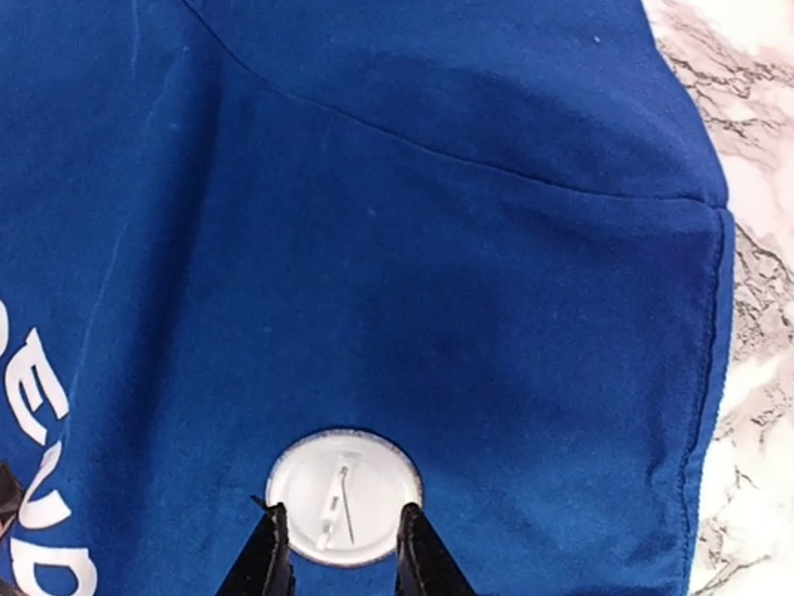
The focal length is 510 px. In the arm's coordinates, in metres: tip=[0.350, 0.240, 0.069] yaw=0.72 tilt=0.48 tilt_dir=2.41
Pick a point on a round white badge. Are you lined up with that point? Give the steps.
Round white badge: pixel (344, 483)
Going straight down, the gripper lands at: (349, 467)
Gap right in the image ≈ -0.002 m
Gap up in the image ≈ -0.005 m
Image right, in the arm's axes = (cos(yaw), sin(yaw)) = (cos(0.72), sin(0.72)) = (0.752, 0.659)
Image up, in the arm's axes = (-sin(yaw), cos(yaw)) = (-0.659, 0.752)
Move = gap right × image right + gap up × image up = -0.002 × (0.752, 0.659) + (-0.005) × (-0.659, 0.752) = (0.002, -0.005) m
Goal = tip + move = (0.350, 0.240) + (0.002, -0.005) = (0.352, 0.235) m
Distance to move = √(0.002² + (-0.005)²) = 0.005 m
Lined up (within 0.02 m)? 0.005 < 0.02, so yes
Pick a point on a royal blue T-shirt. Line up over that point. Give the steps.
Royal blue T-shirt: pixel (239, 184)
Going straight down, the gripper lands at: (349, 467)
Gap right in the image ≈ -0.028 m
Gap up in the image ≈ 0.077 m
Image right, in the arm's axes = (cos(yaw), sin(yaw)) = (cos(0.72), sin(0.72)) = (0.752, 0.659)
Image up, in the arm's axes = (-sin(yaw), cos(yaw)) = (-0.659, 0.752)
Move = gap right × image right + gap up × image up = -0.028 × (0.752, 0.659) + 0.077 × (-0.659, 0.752) = (-0.072, 0.039) m
Goal = tip + move = (0.350, 0.240) + (-0.072, 0.039) = (0.278, 0.279) m
Distance to move = √((-0.072)² + 0.039²) = 0.082 m
Lined up before moving (within 0.02 m)? 0.082 ≥ 0.02, so no
